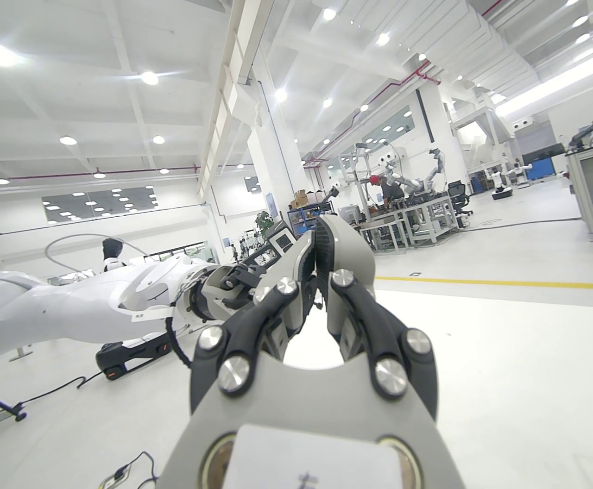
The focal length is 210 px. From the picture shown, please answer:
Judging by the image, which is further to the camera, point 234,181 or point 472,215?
point 234,181

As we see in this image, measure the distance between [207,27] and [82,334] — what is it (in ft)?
19.756

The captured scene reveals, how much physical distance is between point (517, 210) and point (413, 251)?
2.421 m

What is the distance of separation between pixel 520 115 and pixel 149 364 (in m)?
10.527

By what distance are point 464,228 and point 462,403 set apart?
479.1 centimetres

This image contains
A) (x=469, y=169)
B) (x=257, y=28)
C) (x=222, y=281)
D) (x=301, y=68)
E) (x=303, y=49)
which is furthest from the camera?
(x=469, y=169)

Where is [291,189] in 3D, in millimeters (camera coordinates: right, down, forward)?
(-609, -1029, 5446)

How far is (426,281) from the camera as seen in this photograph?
2.378 metres

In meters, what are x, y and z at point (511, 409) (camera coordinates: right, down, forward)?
(0.252, 0.231, 0.262)

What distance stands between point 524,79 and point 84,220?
13.722m

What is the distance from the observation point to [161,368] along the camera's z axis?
6.907 feet

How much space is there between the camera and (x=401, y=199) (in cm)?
412.7

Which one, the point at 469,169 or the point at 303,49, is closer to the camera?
the point at 303,49

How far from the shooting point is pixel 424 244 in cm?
398.8

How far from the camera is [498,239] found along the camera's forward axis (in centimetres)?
306.3

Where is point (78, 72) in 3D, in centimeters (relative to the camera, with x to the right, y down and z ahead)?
(-462.2, -307.1, 401.4)

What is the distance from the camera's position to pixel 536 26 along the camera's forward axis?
17.968 feet

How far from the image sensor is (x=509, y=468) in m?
0.208

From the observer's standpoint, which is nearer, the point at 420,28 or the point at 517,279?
the point at 517,279

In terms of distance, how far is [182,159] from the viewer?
286.32 inches

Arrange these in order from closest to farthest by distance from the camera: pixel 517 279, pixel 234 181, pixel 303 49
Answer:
1. pixel 517 279
2. pixel 303 49
3. pixel 234 181

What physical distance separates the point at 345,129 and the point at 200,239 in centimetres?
669.8

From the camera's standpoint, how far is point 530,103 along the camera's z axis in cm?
623.7
